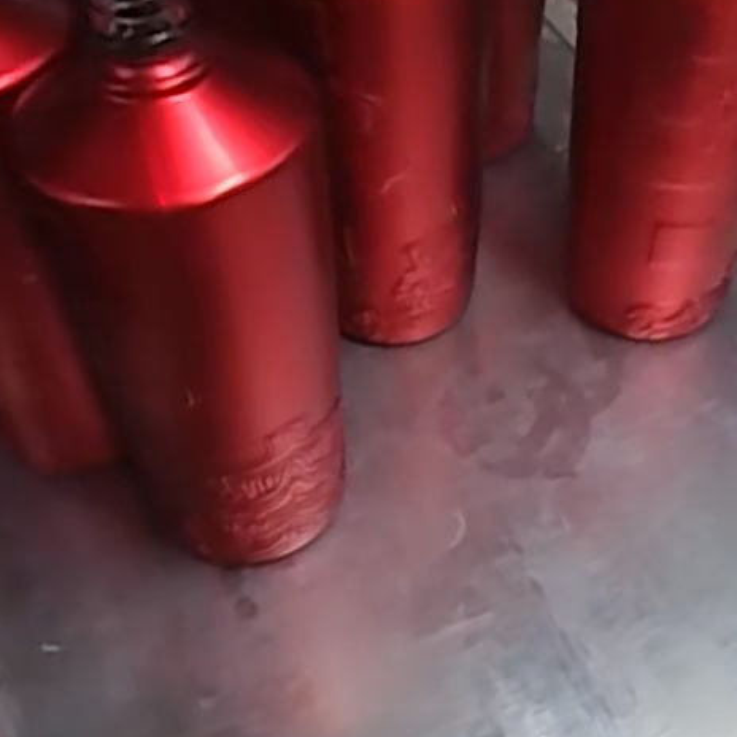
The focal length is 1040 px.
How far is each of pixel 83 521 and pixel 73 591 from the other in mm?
33

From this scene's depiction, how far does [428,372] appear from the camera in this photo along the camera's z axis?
462 millimetres

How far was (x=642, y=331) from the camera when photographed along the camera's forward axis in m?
0.451

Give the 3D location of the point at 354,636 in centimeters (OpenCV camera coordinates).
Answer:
(-0.4, 9.6, 37.3)

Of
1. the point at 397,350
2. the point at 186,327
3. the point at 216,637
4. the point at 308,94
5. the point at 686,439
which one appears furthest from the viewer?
the point at 397,350

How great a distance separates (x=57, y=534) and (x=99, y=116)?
200 mm

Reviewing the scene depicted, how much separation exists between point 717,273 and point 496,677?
7.71 inches

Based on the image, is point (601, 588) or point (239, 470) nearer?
point (239, 470)

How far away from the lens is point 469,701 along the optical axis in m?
0.355

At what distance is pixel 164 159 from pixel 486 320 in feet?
0.785

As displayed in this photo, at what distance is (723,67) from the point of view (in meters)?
0.352

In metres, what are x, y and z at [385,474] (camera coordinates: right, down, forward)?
(0.007, 0.043, 0.425)

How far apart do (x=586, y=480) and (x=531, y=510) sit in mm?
28

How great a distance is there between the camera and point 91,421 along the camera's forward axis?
1.272 ft

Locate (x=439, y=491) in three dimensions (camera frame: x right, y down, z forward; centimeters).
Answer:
(2.9, 4.9, 41.4)

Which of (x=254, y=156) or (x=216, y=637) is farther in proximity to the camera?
(x=216, y=637)

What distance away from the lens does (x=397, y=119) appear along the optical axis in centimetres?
37.1

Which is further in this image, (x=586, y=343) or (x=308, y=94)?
(x=586, y=343)

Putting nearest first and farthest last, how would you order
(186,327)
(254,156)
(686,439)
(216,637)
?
(254,156), (186,327), (216,637), (686,439)

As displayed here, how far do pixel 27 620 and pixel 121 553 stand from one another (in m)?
0.040

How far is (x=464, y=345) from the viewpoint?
18.36 inches

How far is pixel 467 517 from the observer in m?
0.401

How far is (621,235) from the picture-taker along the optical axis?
421mm
